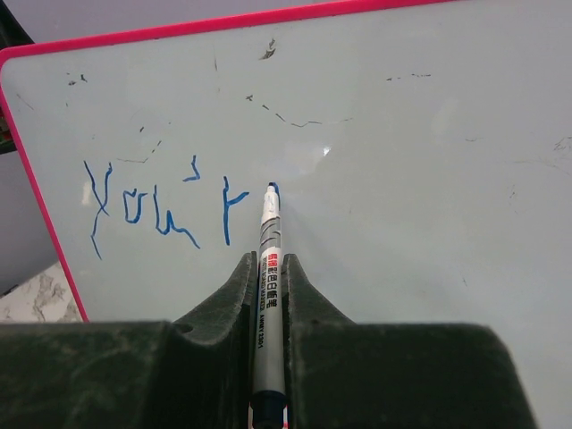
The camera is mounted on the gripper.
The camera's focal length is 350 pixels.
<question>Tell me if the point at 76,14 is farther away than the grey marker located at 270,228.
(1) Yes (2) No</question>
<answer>1</answer>
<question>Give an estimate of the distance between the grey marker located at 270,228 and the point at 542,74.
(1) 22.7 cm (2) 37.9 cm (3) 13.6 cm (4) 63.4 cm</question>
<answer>3</answer>
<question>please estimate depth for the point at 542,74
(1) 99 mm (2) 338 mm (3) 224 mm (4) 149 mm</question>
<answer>4</answer>
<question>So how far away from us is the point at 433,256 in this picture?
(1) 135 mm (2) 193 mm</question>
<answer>2</answer>
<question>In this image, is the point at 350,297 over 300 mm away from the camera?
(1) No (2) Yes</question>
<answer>1</answer>
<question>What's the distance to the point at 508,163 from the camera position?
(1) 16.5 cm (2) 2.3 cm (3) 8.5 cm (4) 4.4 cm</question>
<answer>1</answer>
